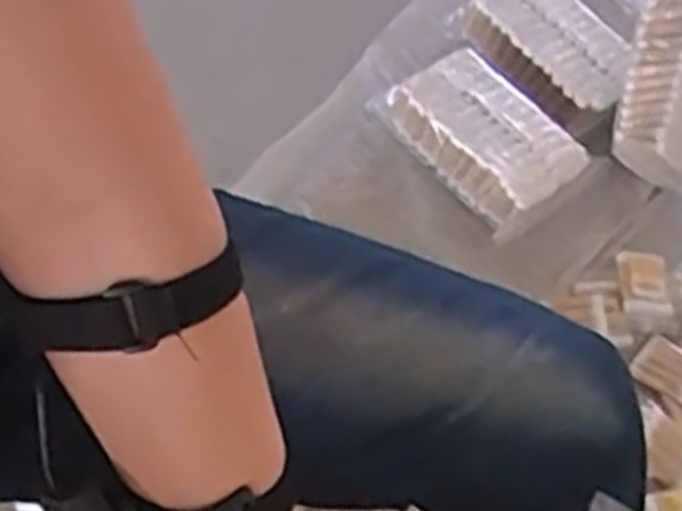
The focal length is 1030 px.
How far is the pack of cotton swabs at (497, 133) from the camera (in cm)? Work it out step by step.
Endpoints: (417, 71), (552, 213)
Actual size ≈ 22.1 cm
Size in pixels = sqrt((552 - 417)^2 + (213 - 71)^2) = 196 px
Distance from the camera = focal length * actual size / size in pixels = 1030 * 22.1 / 196 = 116.1 cm
